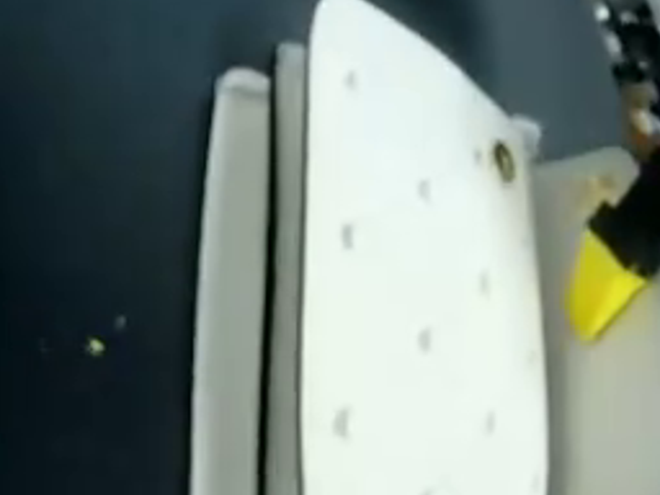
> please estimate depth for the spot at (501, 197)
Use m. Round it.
It's about 0.20 m away.
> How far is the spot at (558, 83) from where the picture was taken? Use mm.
448 mm.
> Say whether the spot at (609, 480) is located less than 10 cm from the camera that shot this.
No.
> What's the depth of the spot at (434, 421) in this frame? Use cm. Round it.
15 cm, roughly.
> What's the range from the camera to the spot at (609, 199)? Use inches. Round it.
8 in or so.
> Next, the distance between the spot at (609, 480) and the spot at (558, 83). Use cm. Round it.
Around 37 cm.
